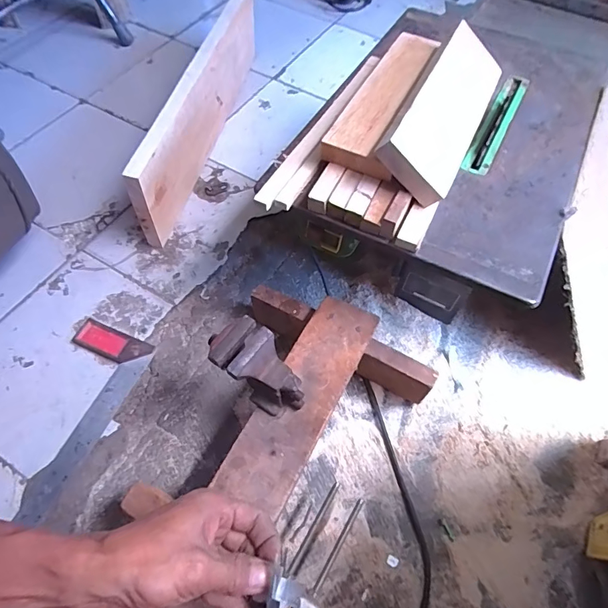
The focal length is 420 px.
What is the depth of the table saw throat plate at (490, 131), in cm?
56.1
